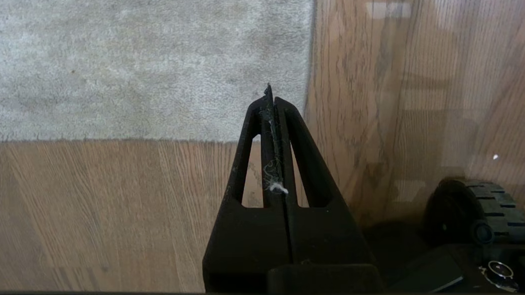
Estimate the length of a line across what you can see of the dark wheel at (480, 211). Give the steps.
True size ≈ 13.4 cm
Endpoints: (425, 211), (521, 211)
Size in the image = 521 − 425 = 96 px
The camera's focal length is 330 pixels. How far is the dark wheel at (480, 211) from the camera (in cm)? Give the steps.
Distance = focal length × true size ÷ size in the image = 330 × 13.4 ÷ 96 = 46.1 cm
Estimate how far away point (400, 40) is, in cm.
44.4
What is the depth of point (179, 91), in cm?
46.5
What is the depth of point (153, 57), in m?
0.45
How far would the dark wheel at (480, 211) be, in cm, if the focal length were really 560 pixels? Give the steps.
Distance = focal length × true size ÷ size in the image = 560 × 13.4 ÷ 96 = 78.2 cm
